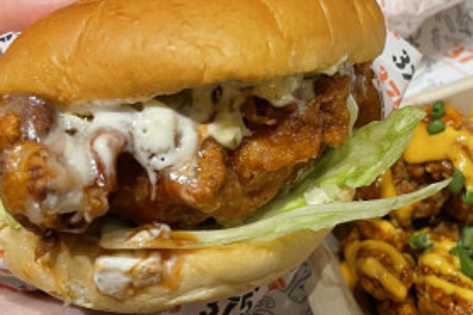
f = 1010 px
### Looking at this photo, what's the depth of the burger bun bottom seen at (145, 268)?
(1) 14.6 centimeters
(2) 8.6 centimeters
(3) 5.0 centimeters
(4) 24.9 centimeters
4

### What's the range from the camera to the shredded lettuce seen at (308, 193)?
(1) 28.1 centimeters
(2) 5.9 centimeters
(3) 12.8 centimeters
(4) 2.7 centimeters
1

